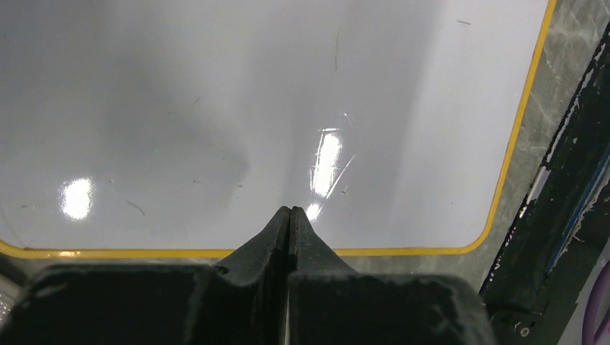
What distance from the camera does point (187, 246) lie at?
20.5cm

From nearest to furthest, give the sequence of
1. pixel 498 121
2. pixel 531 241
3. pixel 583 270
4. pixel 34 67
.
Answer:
pixel 34 67
pixel 498 121
pixel 531 241
pixel 583 270

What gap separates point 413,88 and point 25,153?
0.782 feet

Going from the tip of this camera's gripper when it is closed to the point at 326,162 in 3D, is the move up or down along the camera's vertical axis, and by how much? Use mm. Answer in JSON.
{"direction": "up", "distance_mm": 26}

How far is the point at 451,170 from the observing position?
0.790 feet

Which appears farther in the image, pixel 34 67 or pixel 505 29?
pixel 505 29

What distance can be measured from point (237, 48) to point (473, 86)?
17.0 centimetres

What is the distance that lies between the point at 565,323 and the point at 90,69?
0.47 meters

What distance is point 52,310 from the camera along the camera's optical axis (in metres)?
0.03

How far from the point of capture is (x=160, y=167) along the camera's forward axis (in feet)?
0.62

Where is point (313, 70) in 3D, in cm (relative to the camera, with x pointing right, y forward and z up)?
(0.6, 19.5, 6.5)

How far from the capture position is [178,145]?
0.19m

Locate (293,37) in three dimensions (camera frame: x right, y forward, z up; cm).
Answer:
(-0.7, 18.6, 8.3)

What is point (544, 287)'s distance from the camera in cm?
29.8

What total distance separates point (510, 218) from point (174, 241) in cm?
27.5

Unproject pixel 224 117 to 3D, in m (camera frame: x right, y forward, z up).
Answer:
(-0.048, 0.189, 0.035)

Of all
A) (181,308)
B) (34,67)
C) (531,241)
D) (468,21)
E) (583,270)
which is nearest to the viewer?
(181,308)

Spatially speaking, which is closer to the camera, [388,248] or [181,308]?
[181,308]

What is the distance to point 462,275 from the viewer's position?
0.27 meters

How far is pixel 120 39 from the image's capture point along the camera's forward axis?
0.17m

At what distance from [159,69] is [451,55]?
191 millimetres

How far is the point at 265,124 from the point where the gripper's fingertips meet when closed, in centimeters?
7.0

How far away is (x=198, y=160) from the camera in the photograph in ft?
0.63

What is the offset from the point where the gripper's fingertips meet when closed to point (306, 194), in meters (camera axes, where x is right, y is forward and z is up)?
(0.008, 0.067, 0.004)

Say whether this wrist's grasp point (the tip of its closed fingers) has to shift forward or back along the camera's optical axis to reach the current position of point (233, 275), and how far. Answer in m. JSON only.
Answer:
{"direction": "back", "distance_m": 0.080}

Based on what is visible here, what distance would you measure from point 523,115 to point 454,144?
2.58 inches

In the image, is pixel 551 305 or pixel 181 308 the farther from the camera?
pixel 551 305
